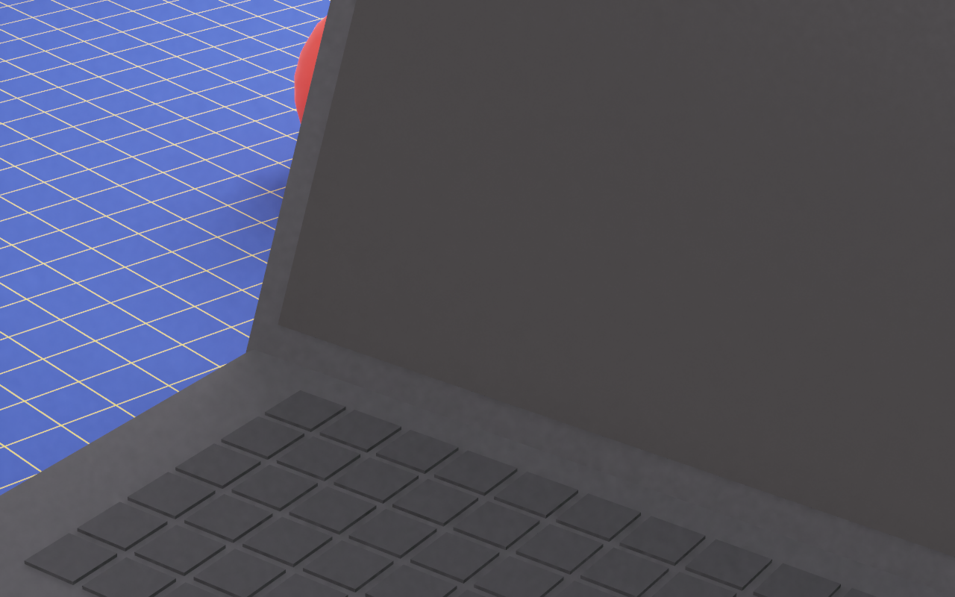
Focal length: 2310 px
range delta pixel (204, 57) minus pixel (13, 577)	368 millimeters
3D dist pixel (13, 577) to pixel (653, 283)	182 millimeters
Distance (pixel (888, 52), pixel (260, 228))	271 millimeters
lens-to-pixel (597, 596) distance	563 millimeters
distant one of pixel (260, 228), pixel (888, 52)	Pixel (260, 228)
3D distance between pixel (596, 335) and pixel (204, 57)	358 millimeters
